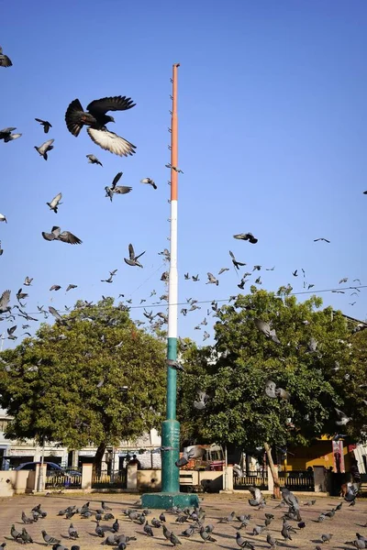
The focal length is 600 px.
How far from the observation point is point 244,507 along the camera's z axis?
22156 mm

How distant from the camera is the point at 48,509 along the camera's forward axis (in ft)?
71.5

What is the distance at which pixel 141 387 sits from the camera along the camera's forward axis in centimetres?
3950

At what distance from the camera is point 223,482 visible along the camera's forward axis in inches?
1396

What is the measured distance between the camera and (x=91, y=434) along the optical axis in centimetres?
3703

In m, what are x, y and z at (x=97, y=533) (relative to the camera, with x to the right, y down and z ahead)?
(-1.80, 5.44, 12.59)

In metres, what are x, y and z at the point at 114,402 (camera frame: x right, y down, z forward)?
(-4.37, 8.07, 37.78)

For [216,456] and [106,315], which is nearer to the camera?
[106,315]

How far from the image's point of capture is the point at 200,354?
46.1 m

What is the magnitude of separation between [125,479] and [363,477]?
16.8 metres

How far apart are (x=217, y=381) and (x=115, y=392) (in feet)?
26.4

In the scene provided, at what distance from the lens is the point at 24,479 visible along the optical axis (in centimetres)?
3662

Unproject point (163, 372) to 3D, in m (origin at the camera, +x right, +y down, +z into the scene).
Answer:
(-1.36, 6.75, 41.41)

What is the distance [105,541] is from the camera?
1140cm

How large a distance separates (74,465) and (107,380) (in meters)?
35.1

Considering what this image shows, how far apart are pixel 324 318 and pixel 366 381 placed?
10.7 meters

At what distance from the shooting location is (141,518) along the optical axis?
1416cm

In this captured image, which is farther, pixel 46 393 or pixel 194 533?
pixel 46 393

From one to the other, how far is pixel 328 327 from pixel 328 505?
60.3 ft

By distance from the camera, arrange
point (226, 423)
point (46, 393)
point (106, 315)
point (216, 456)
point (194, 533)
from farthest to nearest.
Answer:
1. point (216, 456)
2. point (106, 315)
3. point (46, 393)
4. point (226, 423)
5. point (194, 533)

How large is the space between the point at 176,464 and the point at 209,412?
1541 centimetres

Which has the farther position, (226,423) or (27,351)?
(27,351)

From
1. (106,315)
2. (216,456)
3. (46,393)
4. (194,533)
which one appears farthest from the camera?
(216,456)
